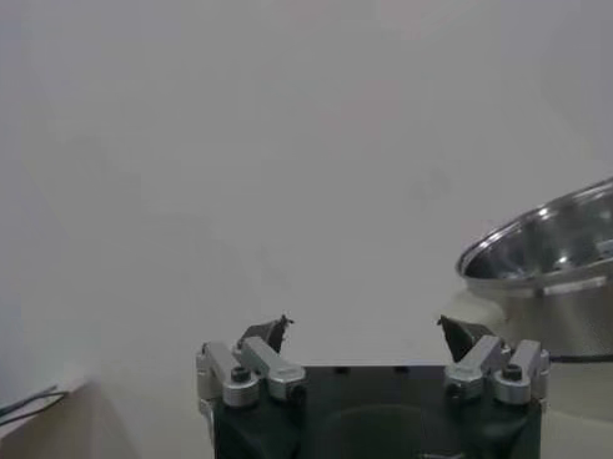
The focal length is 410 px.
(1) Depth to the point at x=544, y=193, please.
[1] 0.647 meters
[2] 0.300 meters
Solution: [1]
(2) At what distance from the camera does the point at x=491, y=304 appear?
[1] 0.127 meters
[2] 0.334 meters
[3] 0.206 meters
[4] 0.078 meters
Solution: [2]
(3) Is the distance from the camera to the point at x=533, y=74 greater than the distance to the point at x=60, y=116?
[1] No
[2] Yes
Solution: [1]
(4) Find the depth of the point at x=336, y=91.
[1] 0.667 meters
[2] 0.150 meters
[3] 0.406 meters
[4] 0.247 meters
Solution: [1]
(5) Between the point at x=202, y=79 and the point at x=336, y=91, how far is it?
[1] 0.404 meters
[2] 0.222 meters
Solution: [2]
(6) Distance, the point at x=533, y=74 to the point at x=491, y=304?
[1] 0.483 meters
[2] 0.294 meters
[3] 0.793 meters
[4] 0.179 meters
Solution: [1]
(7) Tell me the distance between the camera and the point at x=202, y=79.
[1] 0.694 meters
[2] 0.356 meters
[3] 0.183 meters
[4] 0.094 meters
Solution: [1]
(8) The point at x=544, y=193 to the point at x=60, y=116, how far?
[1] 0.826 meters
[2] 0.495 meters
[3] 0.177 meters
[4] 0.296 meters
Solution: [1]
